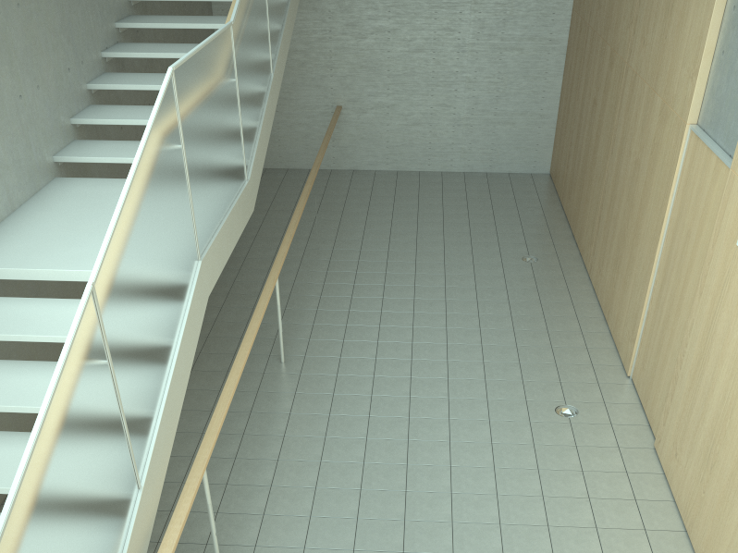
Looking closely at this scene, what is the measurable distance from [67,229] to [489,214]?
20.7 ft

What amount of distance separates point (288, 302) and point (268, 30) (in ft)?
7.92

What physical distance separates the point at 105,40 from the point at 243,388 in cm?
339

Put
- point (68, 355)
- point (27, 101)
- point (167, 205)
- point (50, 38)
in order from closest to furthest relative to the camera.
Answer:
point (68, 355), point (167, 205), point (27, 101), point (50, 38)

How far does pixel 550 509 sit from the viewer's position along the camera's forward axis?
521 cm

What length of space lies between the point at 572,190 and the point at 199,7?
204 inches

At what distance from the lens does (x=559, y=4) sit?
37.8ft

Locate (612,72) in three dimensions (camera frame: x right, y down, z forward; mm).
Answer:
(2424, -1930, 8716)

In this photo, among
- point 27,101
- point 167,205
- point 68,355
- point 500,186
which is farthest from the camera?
point 500,186

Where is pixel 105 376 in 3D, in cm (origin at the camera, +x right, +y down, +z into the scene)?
(-111, 41, 333)

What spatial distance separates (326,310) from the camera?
8.12 metres

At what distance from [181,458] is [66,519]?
117 inches

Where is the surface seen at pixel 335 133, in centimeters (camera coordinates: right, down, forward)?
(-48, -194, 1230)

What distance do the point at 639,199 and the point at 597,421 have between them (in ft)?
6.62

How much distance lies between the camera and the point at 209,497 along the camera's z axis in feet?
14.5

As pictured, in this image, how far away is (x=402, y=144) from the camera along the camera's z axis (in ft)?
40.3

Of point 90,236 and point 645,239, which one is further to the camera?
point 645,239

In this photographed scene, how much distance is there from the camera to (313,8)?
1172cm

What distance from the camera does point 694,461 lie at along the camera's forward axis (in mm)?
5010

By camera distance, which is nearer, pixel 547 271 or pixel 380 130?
pixel 547 271

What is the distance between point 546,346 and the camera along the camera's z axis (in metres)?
7.42

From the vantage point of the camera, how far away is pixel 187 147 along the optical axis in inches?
186

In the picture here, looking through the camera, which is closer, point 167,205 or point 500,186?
point 167,205
